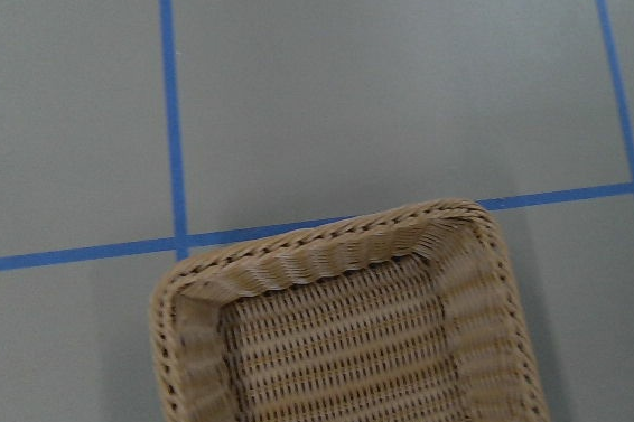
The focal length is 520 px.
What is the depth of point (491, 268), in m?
0.370
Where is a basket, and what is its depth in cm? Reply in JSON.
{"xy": [360, 345], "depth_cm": 40.6}
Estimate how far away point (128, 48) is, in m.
0.430
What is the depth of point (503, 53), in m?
0.506
